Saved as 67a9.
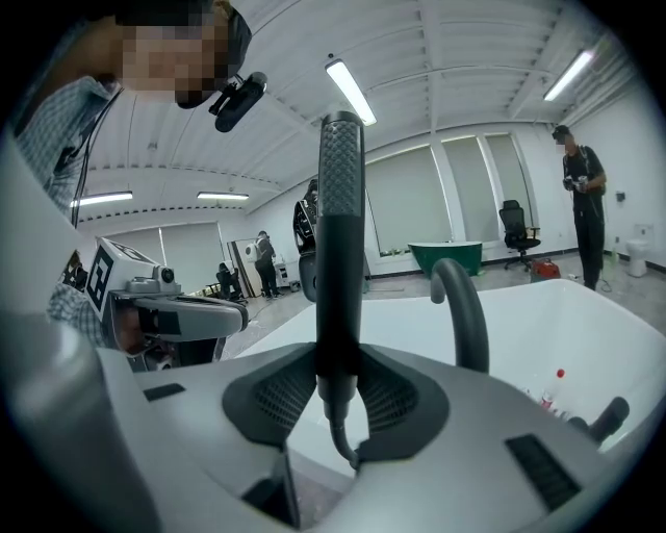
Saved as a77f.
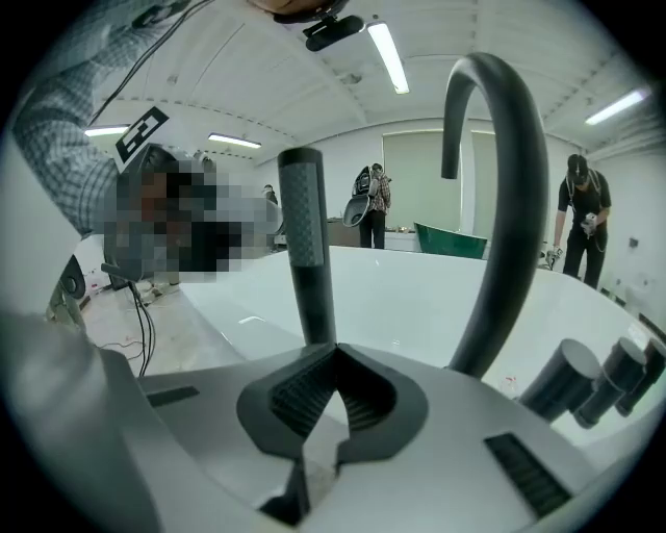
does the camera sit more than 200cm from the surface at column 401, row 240 yes
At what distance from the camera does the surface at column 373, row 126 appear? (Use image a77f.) 271cm
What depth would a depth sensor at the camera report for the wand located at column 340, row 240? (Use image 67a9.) 9cm
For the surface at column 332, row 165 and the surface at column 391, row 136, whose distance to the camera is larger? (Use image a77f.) the surface at column 332, row 165
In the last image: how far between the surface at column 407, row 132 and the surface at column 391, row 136 35cm
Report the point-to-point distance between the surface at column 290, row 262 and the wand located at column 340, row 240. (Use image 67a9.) 421cm
